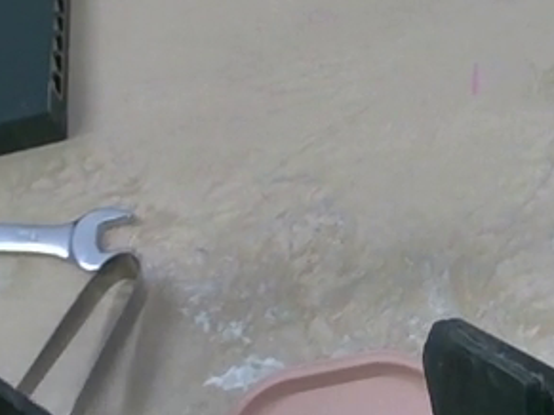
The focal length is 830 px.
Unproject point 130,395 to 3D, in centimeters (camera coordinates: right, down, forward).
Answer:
(-6.2, 7.8, 34.1)

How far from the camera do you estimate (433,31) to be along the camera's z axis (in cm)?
40.5

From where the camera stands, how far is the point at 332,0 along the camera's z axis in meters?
0.429

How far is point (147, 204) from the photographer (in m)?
0.388

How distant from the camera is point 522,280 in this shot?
1.091ft

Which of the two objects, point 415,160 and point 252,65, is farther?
point 252,65

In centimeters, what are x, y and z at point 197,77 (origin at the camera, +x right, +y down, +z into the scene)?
(-4.2, -6.6, 42.1)

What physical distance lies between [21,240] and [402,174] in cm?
18.1

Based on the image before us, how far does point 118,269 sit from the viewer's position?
1.220ft

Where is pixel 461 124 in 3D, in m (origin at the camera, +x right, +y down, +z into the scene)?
(0.080, -0.037, 0.375)

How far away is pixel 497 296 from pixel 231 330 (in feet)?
0.352

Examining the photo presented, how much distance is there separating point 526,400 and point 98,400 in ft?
0.865

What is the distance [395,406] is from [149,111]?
19.5 cm

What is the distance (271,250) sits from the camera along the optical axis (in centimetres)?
36.2

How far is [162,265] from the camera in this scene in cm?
36.9

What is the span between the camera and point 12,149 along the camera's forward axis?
1.377 feet

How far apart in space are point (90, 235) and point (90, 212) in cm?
1.4

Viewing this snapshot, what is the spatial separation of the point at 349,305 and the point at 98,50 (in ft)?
0.681

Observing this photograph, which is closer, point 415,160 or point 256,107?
point 415,160

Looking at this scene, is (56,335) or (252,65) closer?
(56,335)

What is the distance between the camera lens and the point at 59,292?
1.222ft
